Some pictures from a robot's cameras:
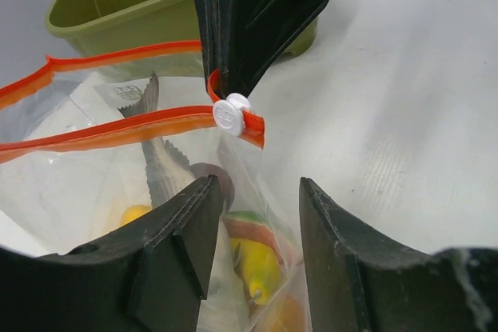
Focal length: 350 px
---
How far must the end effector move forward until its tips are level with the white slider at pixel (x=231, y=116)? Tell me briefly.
Roughly 13 millimeters ahead of the tips.
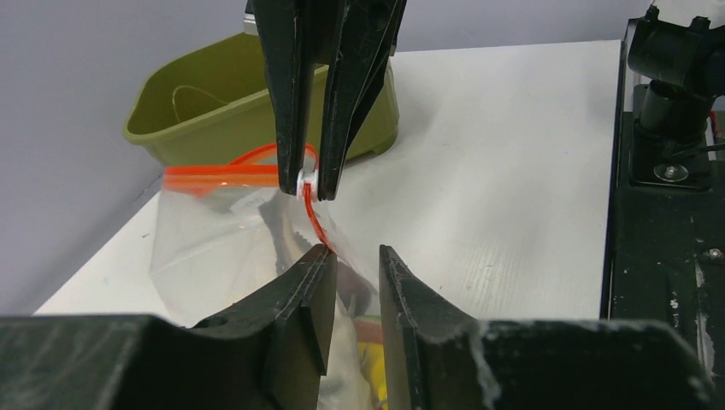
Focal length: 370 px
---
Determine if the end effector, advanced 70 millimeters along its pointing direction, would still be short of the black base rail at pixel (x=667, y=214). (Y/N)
Y
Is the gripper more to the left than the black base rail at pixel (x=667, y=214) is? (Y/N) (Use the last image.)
Y
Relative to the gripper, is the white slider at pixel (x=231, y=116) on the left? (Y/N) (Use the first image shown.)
Y
